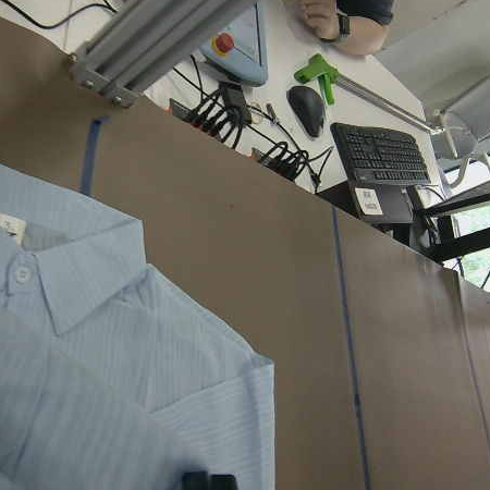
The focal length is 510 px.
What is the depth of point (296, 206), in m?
0.661
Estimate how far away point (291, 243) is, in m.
0.624
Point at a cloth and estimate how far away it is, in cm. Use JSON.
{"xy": [94, 378], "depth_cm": 19.7}
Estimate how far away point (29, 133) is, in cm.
41.2
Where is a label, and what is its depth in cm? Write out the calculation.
Location: (367, 198)
Opposite edges: (364, 188), (373, 215)
Apparent size = sqrt((373 - 364)**2 + (215 - 188)**2) = 28 px
Physical size ~ 5.1 cm
Distance = focal length * physical size / apparent size = 510 * 5.1 / 28 = 92.9 cm
